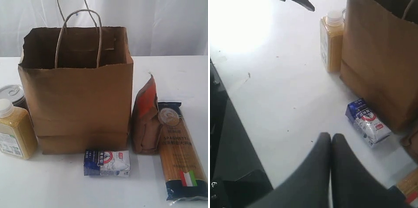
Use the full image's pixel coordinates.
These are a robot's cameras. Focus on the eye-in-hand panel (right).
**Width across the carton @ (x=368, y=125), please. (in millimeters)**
About 52 mm.

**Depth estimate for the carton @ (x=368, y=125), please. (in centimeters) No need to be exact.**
It's 46 cm away.

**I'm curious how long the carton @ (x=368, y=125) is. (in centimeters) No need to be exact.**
Maybe 11 cm.

